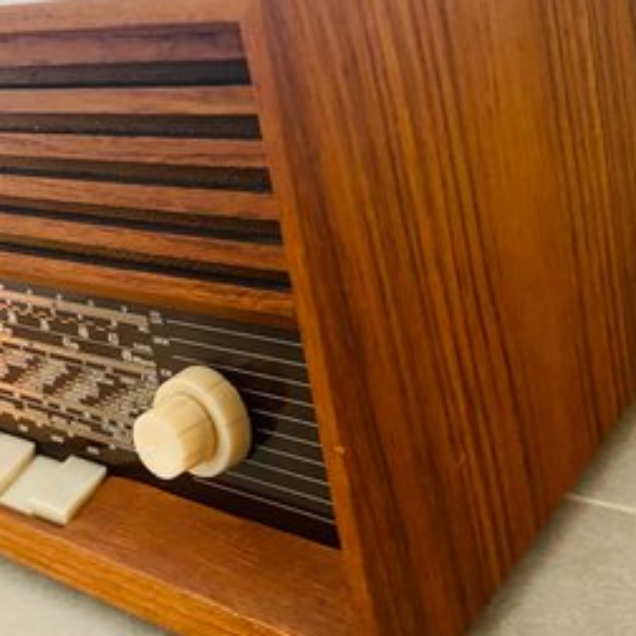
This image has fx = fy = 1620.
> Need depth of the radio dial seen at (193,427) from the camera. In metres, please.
About 0.463 metres
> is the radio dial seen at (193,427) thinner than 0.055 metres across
Yep
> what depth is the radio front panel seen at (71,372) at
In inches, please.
About 20.5 inches
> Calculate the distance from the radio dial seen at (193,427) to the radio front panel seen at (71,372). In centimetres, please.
About 7.5 centimetres
